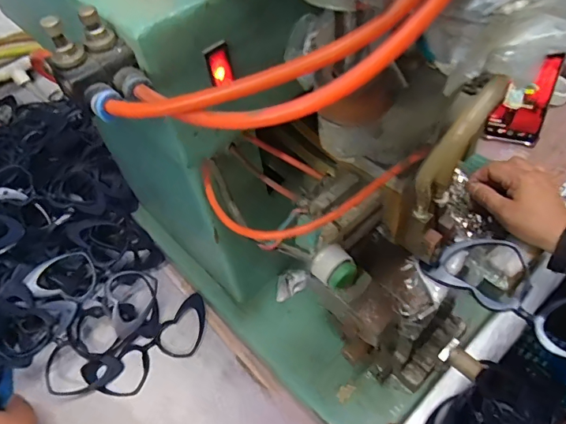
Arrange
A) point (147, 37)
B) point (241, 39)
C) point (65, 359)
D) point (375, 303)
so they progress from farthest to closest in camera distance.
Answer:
point (65, 359), point (375, 303), point (241, 39), point (147, 37)

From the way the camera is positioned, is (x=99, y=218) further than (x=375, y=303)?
Yes

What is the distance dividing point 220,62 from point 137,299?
41.6 centimetres

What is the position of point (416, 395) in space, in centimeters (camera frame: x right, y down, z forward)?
(12.4, 17.1, 40.9)

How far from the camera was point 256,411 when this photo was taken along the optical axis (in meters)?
0.46

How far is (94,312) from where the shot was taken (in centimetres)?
51.1

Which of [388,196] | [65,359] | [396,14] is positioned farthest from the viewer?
[65,359]

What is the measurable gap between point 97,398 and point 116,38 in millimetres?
421

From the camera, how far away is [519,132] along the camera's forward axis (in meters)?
0.63

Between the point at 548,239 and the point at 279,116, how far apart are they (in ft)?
1.25

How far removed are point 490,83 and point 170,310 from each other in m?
0.45

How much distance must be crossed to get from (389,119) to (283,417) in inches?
14.15

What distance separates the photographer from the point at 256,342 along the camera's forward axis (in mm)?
471

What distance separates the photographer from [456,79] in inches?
7.61

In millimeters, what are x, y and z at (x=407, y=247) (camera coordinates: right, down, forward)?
(91, 26, 320)

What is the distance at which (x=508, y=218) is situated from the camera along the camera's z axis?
455 millimetres

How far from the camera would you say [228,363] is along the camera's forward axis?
19.55 inches

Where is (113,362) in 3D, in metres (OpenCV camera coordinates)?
(-0.191, 0.170, 0.503)

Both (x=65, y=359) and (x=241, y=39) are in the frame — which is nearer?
(x=241, y=39)

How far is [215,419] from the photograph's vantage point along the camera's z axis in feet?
1.52

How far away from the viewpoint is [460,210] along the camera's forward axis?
0.52 meters

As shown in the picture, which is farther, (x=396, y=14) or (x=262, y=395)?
(x=262, y=395)
